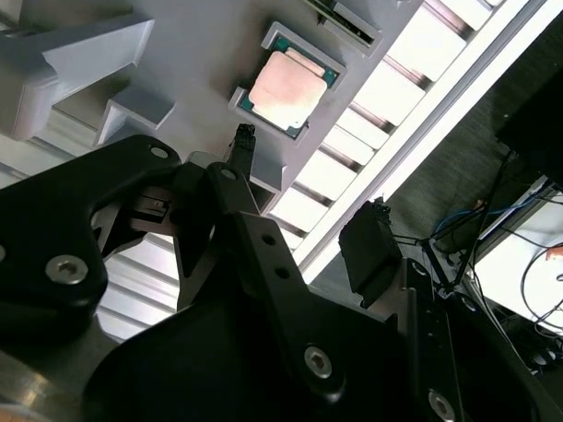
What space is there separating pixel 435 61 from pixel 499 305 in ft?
4.855

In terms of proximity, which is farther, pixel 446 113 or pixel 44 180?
pixel 446 113

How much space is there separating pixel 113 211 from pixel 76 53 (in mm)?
112

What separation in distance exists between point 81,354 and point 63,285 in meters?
0.012

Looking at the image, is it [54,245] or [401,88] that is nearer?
[54,245]

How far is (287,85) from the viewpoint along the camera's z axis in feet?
0.793

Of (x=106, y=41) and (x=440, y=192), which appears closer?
(x=106, y=41)

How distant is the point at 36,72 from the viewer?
12.4cm

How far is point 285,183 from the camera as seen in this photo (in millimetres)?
300

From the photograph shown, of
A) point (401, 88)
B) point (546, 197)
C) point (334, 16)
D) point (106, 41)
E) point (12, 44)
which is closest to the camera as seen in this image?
point (12, 44)

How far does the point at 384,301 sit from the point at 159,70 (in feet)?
0.720

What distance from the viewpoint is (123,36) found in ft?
0.673

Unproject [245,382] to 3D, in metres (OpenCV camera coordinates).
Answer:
(-0.006, 0.029, 0.062)

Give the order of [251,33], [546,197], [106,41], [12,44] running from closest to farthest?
[12,44] → [106,41] → [251,33] → [546,197]

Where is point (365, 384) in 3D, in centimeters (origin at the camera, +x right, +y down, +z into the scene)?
(1.6, 3.3, 7.0)

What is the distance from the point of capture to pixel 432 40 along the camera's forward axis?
24.6cm

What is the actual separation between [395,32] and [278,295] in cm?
22.4

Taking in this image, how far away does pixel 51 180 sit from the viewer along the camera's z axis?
77 millimetres

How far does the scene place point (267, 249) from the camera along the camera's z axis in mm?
84

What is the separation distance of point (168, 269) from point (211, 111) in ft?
0.568

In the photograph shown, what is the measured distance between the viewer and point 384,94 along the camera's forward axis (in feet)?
0.873

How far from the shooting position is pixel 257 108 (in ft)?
0.828

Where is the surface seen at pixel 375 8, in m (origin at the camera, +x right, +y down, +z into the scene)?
(0.059, -0.128, 0.229)
